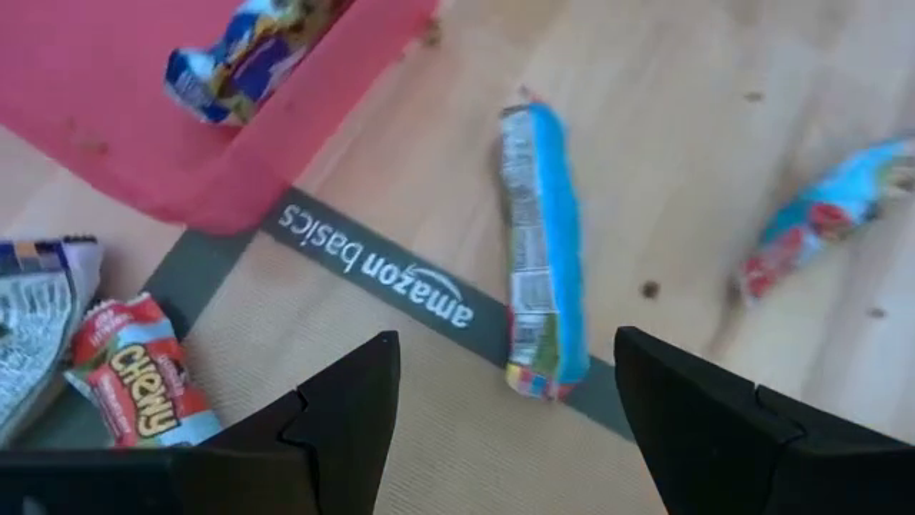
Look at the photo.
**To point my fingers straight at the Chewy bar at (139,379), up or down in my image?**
Down

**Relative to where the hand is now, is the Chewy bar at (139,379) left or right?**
Left

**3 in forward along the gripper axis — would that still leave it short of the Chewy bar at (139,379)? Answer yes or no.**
No

